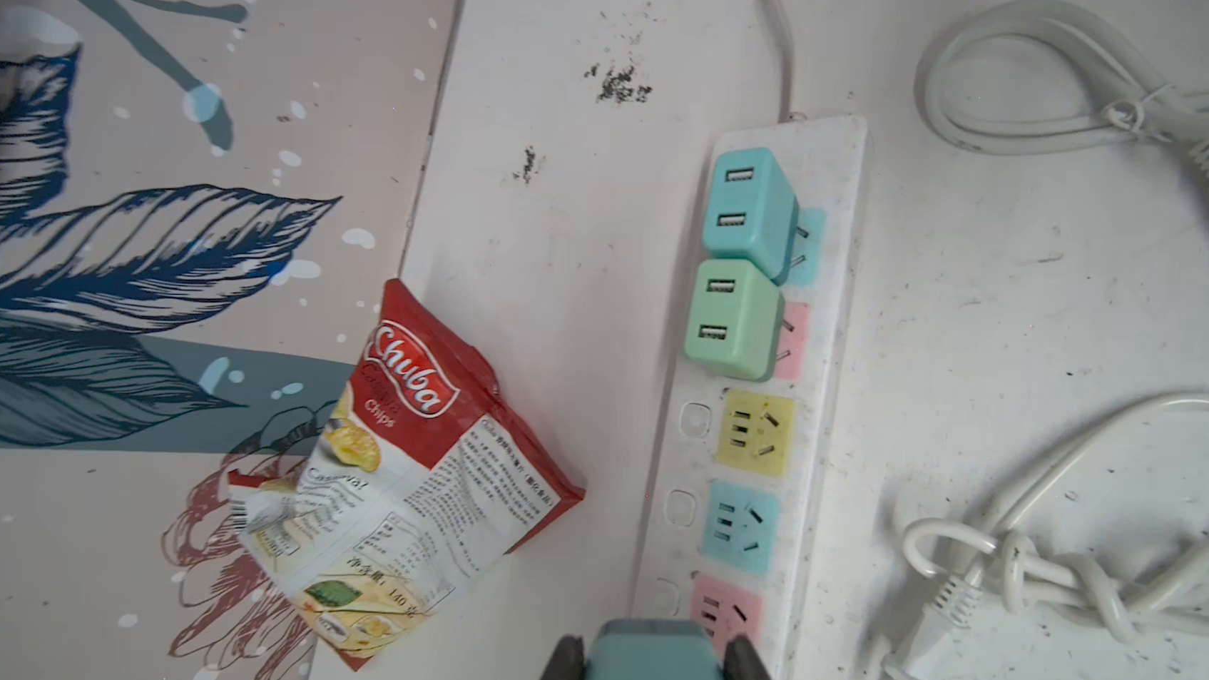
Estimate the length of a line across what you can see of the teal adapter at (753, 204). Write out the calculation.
True span: about 4.2 cm
Edges: (744, 258), (764, 148)
Span in the image = sqrt((764 - 744)^2 + (258 - 148)^2) = 112 px
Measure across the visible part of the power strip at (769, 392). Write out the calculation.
True span: about 7.9 cm
Edges: (673, 377), (834, 403)
Span in the image = sqrt((834 - 673)^2 + (403 - 377)^2) = 163 px
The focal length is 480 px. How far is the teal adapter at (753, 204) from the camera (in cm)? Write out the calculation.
Distance from the camera = focal length * true span / span in the image = 480 * 4.2 / 112 = 18.0 cm
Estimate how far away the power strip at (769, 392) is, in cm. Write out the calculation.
Distance from the camera = focal length * true span / span in the image = 480 * 7.9 / 163 = 23.3 cm
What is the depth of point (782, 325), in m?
0.225
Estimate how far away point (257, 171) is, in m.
0.394
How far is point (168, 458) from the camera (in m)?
0.383
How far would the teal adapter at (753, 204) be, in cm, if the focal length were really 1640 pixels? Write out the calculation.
Distance from the camera = focal length * true span / span in the image = 1640 * 4.2 / 112 = 61.5 cm
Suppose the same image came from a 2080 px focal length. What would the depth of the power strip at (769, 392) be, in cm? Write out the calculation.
Distance from the camera = focal length * true span / span in the image = 2080 * 7.9 / 163 = 100.8 cm
